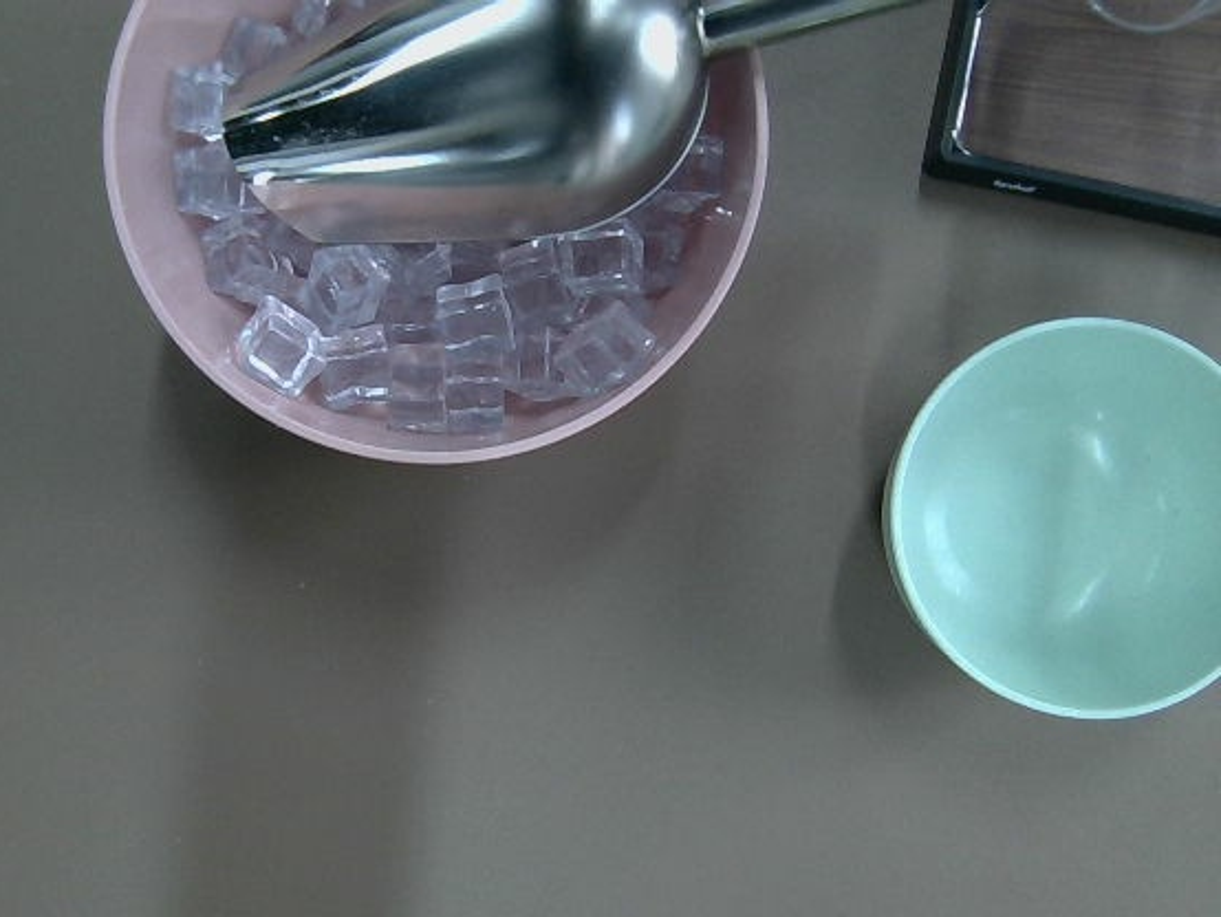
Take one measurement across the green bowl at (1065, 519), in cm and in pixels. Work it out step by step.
True span ≈ 13.1 cm
Opposite edges: (1051, 322), (1051, 713)
Span in pixels = 713 - 322 = 391 px
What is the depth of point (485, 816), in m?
0.39
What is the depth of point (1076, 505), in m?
0.39
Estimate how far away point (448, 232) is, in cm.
32.3
